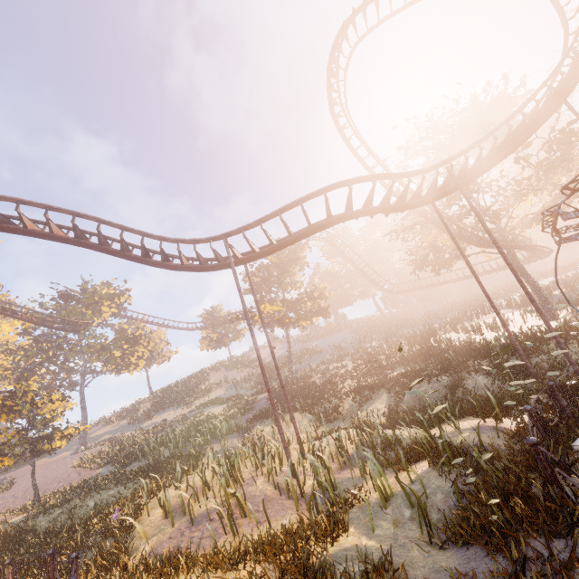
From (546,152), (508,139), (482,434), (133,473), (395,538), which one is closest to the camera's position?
(395,538)

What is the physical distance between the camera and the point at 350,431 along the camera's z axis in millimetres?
12844

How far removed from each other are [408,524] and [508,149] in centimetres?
1601

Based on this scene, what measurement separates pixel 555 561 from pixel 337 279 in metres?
64.8

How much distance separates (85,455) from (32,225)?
78.1 feet

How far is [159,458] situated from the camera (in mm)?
17469

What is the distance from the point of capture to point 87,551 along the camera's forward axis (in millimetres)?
9930

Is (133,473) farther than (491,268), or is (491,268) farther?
(491,268)

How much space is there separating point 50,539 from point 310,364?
30.3m

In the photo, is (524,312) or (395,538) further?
(524,312)

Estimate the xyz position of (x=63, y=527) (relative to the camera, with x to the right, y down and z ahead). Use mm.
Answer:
(-9155, 9669, 11742)

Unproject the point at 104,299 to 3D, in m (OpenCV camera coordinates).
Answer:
(-24.18, 1.36, 37.84)

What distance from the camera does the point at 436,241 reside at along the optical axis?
26.2 metres

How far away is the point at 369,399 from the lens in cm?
1784

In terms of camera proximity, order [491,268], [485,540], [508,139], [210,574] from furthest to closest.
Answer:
[491,268] > [508,139] > [210,574] > [485,540]

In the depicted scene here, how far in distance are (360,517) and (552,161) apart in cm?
2543

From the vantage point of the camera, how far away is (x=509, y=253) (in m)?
23.9

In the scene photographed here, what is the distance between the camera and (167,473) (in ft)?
49.7

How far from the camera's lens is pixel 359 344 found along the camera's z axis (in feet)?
136

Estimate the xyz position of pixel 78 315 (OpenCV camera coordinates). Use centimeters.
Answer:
(-2791, 341, 3825)

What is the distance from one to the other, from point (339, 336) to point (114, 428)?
3893 centimetres

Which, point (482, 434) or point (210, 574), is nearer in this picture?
point (210, 574)

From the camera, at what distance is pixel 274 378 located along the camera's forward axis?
35.2 metres
